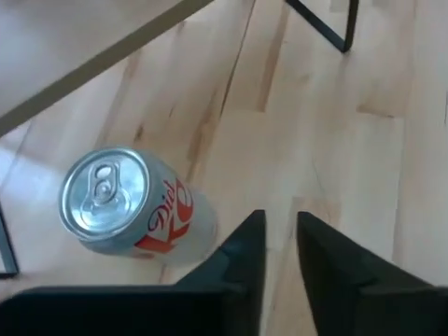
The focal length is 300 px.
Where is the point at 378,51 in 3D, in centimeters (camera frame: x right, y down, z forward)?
(15.7, -11.8, 29.3)

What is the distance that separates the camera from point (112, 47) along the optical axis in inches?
6.88

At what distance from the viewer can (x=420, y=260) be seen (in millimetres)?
221

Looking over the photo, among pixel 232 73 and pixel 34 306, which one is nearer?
pixel 34 306

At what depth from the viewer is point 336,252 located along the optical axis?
70 mm

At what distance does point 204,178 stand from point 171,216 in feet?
0.377

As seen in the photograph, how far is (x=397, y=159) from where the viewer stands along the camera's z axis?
252 mm

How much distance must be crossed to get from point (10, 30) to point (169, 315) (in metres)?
0.228

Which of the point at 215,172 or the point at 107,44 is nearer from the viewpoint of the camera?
the point at 107,44

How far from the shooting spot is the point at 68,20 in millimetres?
189

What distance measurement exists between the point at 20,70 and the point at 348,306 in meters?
0.206

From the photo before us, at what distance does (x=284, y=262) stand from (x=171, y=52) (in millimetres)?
263

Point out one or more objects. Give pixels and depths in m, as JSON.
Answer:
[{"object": "silver Diet Coke can", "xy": [125, 214], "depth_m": 0.161}]

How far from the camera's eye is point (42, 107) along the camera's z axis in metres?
0.181

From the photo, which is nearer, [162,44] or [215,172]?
[215,172]

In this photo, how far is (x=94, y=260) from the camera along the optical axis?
11.46 inches

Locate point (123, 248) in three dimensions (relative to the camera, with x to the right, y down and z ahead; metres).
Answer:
(-0.053, 0.043, 0.166)

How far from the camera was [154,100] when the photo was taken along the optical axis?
0.339 meters
